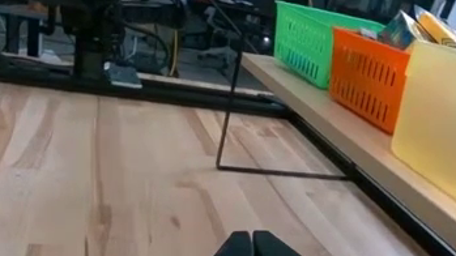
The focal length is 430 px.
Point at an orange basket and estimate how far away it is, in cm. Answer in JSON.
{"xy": [369, 63], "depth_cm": 31.5}
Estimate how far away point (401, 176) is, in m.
0.234
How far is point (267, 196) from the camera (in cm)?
50.8
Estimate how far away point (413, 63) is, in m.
0.248
